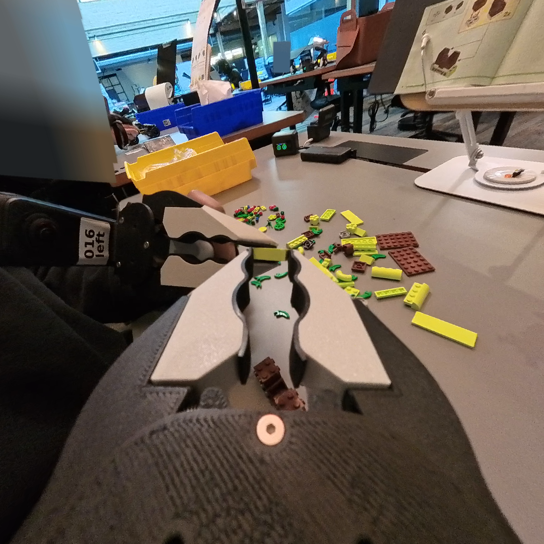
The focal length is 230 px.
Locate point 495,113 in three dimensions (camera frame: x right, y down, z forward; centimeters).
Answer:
(234.5, -165.9, 238.9)

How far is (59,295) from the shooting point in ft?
0.97

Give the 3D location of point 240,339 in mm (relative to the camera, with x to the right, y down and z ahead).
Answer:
(-10, 22, 76)

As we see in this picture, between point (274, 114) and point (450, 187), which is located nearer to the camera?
point (450, 187)

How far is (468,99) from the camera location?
0.30 meters

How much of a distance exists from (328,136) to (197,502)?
92.9 cm

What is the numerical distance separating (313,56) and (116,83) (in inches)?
192.08

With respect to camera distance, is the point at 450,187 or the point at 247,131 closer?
the point at 450,187

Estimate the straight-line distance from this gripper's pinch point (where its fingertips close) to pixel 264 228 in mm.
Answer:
267

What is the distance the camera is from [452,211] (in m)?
0.35

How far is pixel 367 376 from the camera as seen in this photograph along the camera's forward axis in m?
0.07

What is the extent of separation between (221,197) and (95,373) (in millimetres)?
453

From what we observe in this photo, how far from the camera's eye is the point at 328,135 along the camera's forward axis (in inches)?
30.67

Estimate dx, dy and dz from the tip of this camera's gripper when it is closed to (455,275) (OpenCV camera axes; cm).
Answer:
(20.8, 1.8, 10.6)

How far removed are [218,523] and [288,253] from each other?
0.401 ft

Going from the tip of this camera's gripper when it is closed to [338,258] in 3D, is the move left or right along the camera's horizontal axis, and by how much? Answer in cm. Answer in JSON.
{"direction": "right", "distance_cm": 9.2}

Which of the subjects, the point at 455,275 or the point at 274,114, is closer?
the point at 455,275

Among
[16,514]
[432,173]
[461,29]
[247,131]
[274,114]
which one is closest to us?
[16,514]

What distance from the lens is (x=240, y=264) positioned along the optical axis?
116mm

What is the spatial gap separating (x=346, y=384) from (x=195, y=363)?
4.4 centimetres

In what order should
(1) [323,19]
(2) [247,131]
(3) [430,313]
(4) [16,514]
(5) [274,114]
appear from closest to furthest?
(4) [16,514] → (3) [430,313] → (2) [247,131] → (5) [274,114] → (1) [323,19]

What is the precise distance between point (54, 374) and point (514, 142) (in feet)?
10.35

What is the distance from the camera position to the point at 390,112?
137.56 inches

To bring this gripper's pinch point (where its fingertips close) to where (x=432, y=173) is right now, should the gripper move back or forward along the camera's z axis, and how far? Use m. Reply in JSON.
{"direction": "forward", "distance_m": 0.289}

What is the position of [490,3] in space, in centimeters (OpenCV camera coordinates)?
(26.0, -31.9, 27.1)

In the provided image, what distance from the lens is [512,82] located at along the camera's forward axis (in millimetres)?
266

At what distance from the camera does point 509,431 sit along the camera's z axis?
0.509ft
